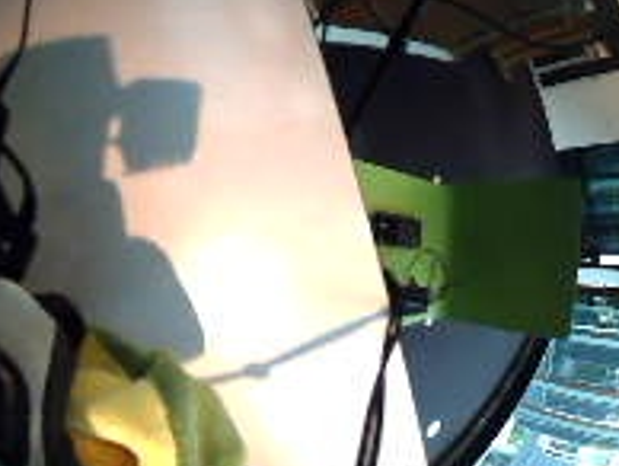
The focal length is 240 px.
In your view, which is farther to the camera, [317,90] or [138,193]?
[317,90]

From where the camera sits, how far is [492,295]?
502 millimetres

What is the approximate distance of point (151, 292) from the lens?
0.102 meters

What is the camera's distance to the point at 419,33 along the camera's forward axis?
1255 millimetres

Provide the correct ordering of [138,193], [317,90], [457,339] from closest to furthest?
[138,193]
[317,90]
[457,339]

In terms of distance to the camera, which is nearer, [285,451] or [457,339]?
[285,451]

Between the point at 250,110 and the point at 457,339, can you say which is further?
the point at 457,339

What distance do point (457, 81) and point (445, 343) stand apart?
6.079 feet

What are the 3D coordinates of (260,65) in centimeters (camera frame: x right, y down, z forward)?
(-2.9, -9.3, 11.8)

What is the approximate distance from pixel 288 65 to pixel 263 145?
5.4cm

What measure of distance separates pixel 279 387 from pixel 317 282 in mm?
69

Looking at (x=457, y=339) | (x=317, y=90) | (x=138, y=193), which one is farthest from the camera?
(x=457, y=339)

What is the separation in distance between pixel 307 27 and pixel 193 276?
6.51 inches

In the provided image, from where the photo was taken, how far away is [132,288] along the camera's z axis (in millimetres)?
98

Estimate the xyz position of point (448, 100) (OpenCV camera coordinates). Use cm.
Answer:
(90.5, -90.9, 133.7)

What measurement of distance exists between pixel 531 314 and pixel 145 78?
743mm

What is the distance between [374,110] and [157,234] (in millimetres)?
1241

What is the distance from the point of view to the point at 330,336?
14.2 centimetres

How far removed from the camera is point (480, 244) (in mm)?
548

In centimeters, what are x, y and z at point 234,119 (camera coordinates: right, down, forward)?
(-3.8, -5.7, 11.4)

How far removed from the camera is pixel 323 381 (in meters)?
0.140

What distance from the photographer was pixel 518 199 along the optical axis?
467mm

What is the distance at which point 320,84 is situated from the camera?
0.134 m
